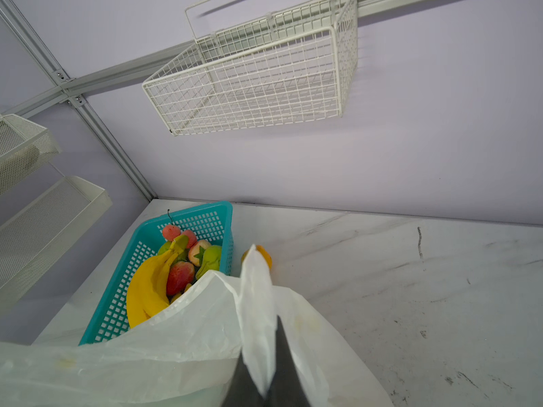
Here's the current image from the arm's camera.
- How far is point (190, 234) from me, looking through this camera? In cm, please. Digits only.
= 54.9
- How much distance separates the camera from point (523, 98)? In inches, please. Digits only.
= 12.8
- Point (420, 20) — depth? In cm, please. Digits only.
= 30.0
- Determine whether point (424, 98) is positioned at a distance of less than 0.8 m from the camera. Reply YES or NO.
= YES
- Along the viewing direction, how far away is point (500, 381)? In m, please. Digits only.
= 0.315
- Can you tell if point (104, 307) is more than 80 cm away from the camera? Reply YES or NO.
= NO
